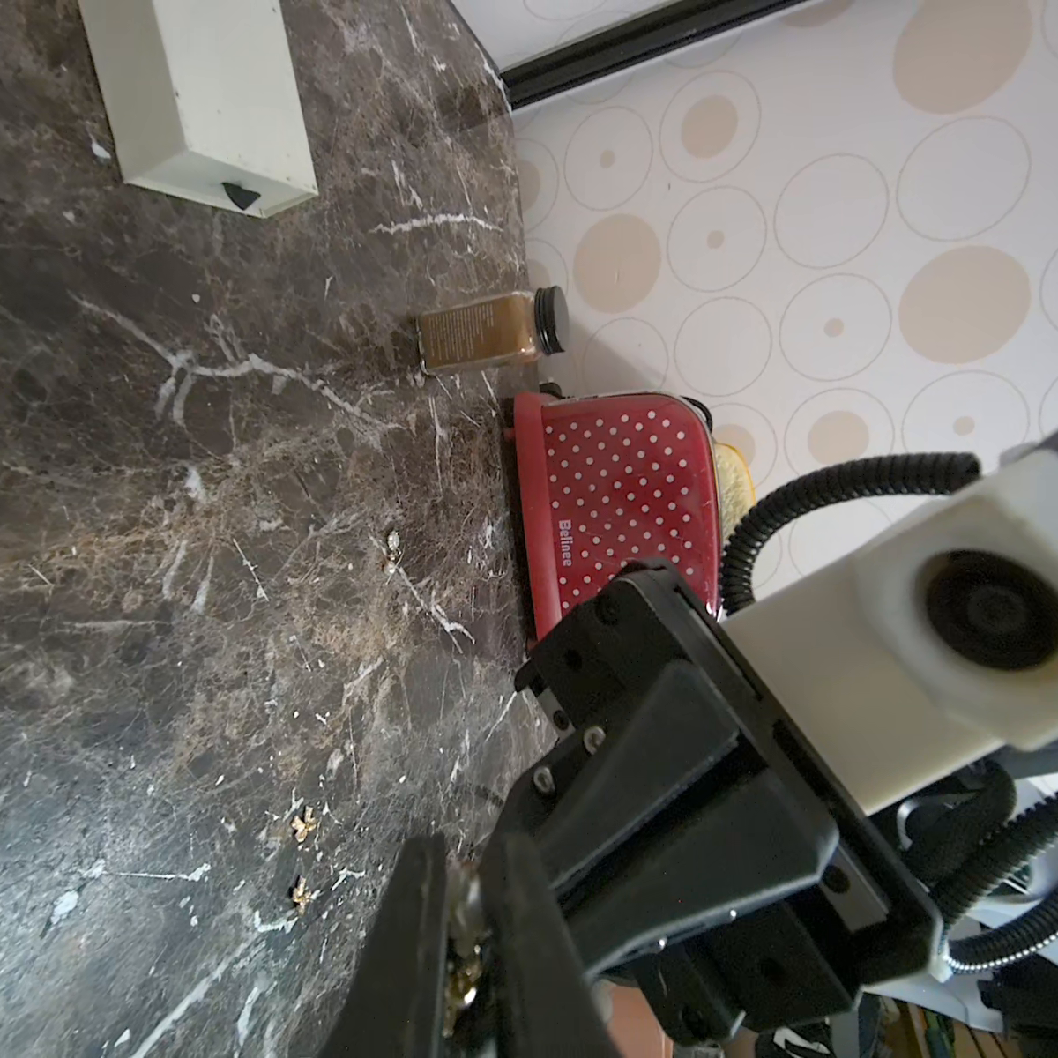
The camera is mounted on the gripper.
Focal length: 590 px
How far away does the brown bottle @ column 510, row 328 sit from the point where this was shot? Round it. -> approx. 41 cm
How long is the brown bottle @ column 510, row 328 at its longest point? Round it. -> approx. 11 cm
